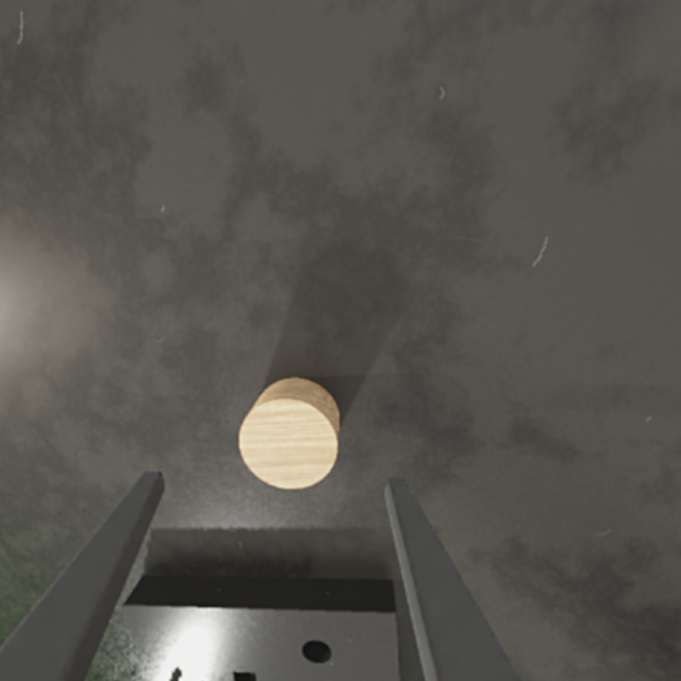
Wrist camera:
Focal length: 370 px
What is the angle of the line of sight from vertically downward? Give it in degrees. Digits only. 13
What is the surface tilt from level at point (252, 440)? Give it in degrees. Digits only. 0
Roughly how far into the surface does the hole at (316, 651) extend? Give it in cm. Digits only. 1.2
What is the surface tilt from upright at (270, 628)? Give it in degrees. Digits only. 90
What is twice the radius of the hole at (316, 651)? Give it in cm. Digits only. 1.8
